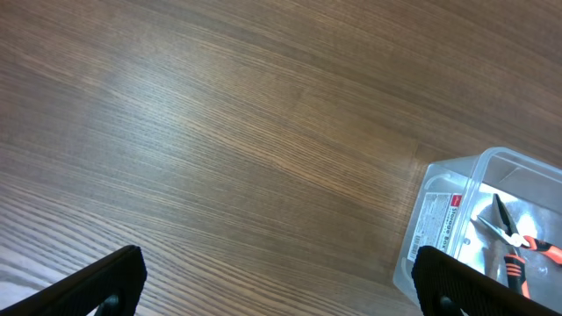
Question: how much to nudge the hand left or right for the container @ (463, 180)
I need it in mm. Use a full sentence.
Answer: Compared with the fingertips, the container sits off to the side by 179 millimetres right.

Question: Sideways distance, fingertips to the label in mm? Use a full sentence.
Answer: The off-center distance of the label from the gripper centerline is 168 millimetres right.

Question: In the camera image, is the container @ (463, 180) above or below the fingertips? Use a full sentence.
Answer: In the camera image, the container @ (463, 180) is above the fingertips.

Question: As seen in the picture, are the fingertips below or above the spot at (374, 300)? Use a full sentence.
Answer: The fingertips appear above the spot at (374, 300) in the picture.

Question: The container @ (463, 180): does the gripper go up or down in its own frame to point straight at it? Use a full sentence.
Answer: In the gripper's own frame, the vertical direction toward the container @ (463, 180) is down.

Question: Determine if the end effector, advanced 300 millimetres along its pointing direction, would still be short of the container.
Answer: nope

